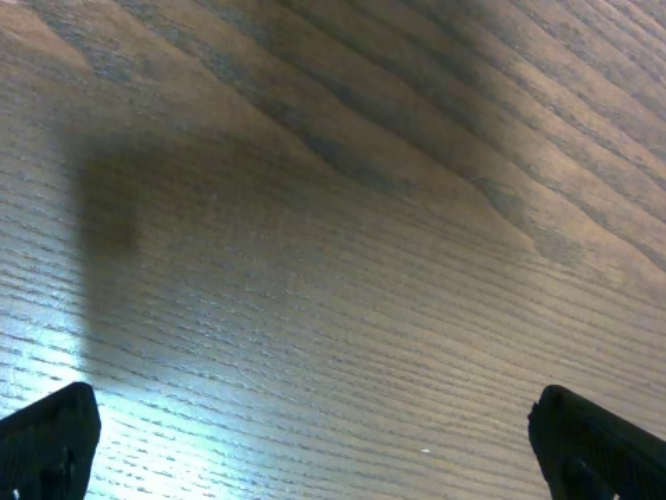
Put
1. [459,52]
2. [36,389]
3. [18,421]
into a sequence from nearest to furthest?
[18,421]
[36,389]
[459,52]

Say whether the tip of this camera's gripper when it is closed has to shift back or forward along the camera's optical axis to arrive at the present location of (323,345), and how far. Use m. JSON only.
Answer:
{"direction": "forward", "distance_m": 0.058}

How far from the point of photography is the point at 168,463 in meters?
0.141

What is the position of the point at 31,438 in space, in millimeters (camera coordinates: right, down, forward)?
(-52, 32, 74)

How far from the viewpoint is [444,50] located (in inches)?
6.08

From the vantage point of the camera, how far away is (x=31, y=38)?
0.119 meters

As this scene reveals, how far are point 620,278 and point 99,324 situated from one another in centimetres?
19.4

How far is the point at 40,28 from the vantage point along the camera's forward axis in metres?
0.120

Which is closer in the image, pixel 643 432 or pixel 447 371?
pixel 643 432

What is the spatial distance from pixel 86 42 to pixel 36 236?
57mm

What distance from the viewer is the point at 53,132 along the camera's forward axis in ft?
0.404

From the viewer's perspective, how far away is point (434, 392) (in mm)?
167

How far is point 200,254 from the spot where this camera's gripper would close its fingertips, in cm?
6.5

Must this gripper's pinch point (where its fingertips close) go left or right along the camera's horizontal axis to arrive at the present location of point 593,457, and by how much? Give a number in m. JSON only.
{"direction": "right", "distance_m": 0.050}

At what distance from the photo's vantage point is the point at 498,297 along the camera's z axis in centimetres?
17.1

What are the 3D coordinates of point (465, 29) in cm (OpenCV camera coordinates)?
(4.5, -7.5, 15.6)

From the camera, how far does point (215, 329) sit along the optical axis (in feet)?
0.465

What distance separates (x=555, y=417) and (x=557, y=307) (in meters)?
0.100

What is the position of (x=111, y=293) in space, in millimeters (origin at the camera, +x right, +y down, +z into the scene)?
(-66, 13, 132)

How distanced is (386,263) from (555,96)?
0.089m

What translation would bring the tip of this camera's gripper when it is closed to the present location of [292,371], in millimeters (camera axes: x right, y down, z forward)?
(-8, 7, 55)

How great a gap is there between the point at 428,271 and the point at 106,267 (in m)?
0.105

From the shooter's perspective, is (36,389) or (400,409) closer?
(36,389)

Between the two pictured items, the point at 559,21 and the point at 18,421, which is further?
the point at 559,21

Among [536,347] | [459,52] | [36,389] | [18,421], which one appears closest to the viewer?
[18,421]

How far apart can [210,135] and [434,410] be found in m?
0.124

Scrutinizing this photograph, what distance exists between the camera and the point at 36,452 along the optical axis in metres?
0.076
